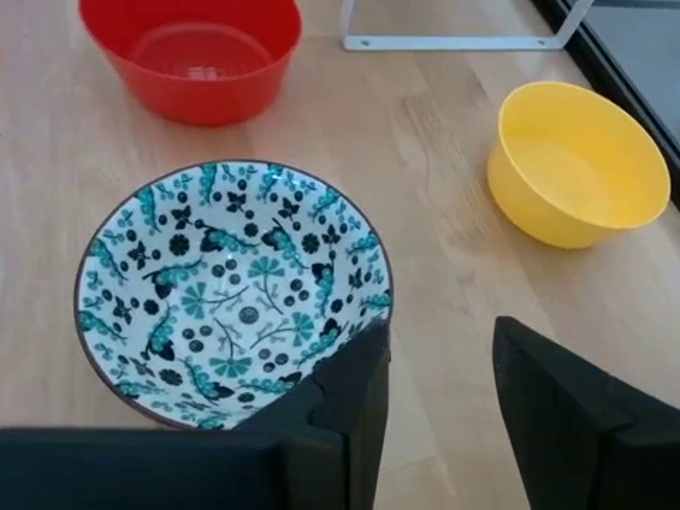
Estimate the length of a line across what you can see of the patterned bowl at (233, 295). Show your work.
Physical size ≈ 11.8 cm
Opposite edges: (100, 377), (341, 194)
Apparent size = sqrt((341 - 100)^2 + (377 - 194)^2) = 303 px
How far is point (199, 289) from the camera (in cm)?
21.9
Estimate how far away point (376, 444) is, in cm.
8.2
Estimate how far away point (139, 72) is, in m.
0.236
